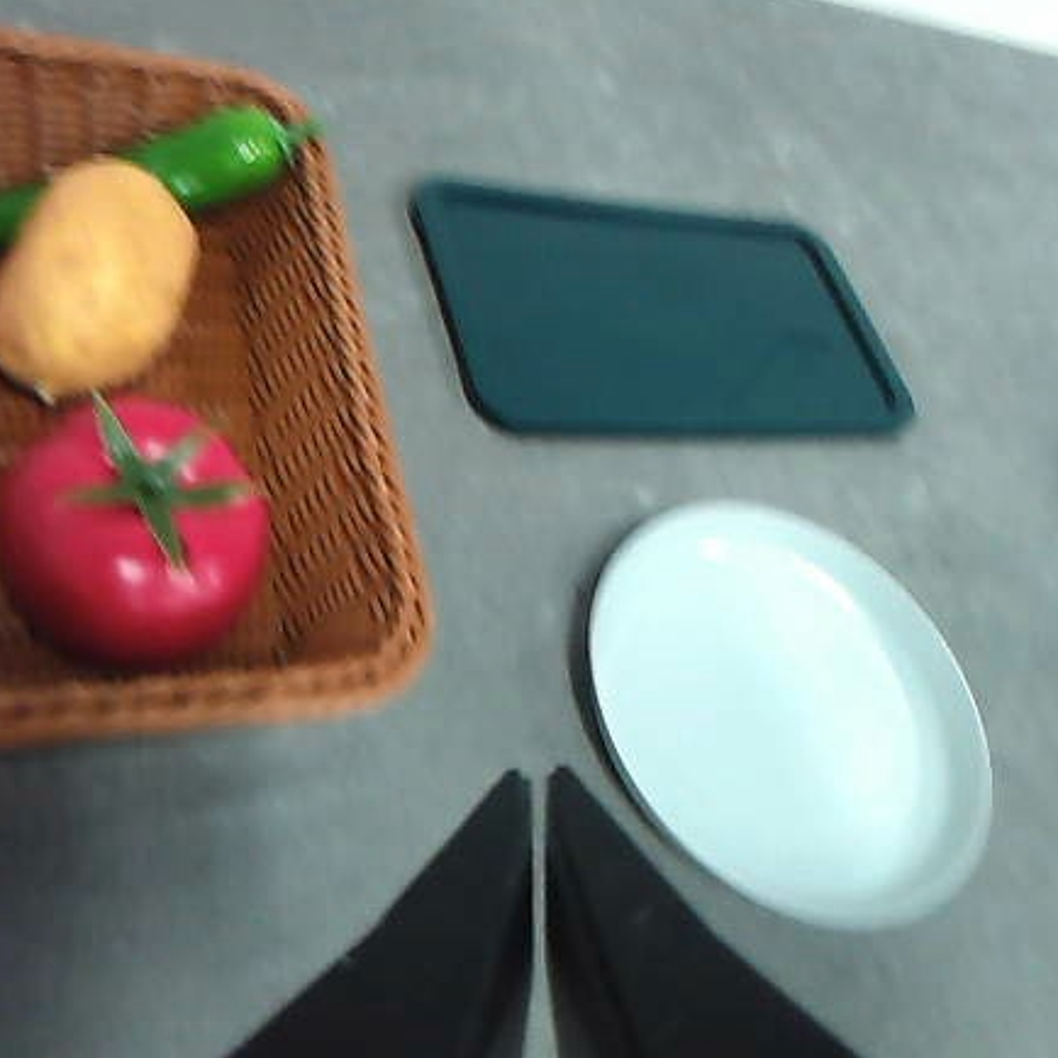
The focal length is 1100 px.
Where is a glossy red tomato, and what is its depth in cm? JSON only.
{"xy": [135, 537], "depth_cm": 31.6}
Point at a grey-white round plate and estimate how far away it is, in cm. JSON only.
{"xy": [791, 708], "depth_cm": 47.0}
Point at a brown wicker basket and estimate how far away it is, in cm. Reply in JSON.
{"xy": [364, 510], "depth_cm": 37.9}
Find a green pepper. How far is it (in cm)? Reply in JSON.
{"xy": [193, 166], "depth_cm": 42.8}
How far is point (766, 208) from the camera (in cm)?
68.9
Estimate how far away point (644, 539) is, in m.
0.477
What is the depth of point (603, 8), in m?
0.745
